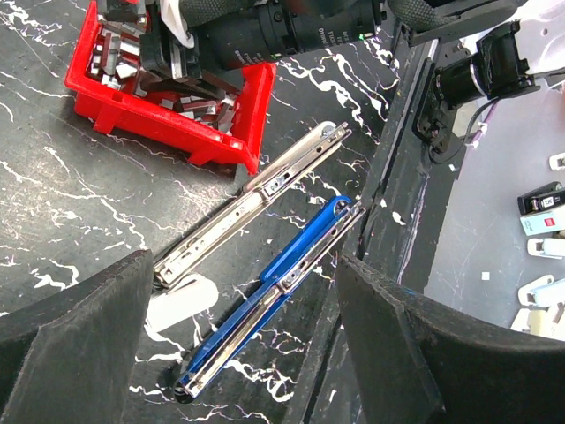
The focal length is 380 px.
Tell me the distance from the viewpoint to the surface at x=211, y=238.
Answer: about 350 mm
Estimate how far the surface at x=328, y=194 lies from the surface at x=438, y=344 in the physical scene.
Answer: about 396 mm
I need to know if the surface at x=328, y=194 is closer than 600 mm to the camera. Return a boolean.
Answer: true
Which of the two, the surface at x=357, y=268 or the surface at x=428, y=127, is further from the camera?
Answer: the surface at x=428, y=127
